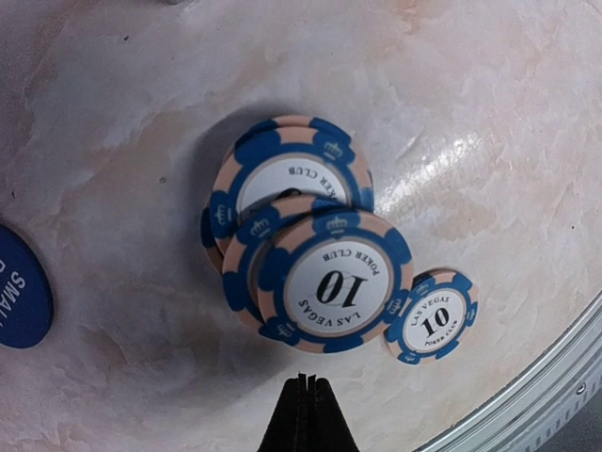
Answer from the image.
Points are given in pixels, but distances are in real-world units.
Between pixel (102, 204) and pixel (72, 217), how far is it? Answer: 0.5 inches
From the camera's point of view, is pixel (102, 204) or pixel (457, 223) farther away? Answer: Pixel (457, 223)
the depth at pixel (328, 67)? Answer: 3.4 inches
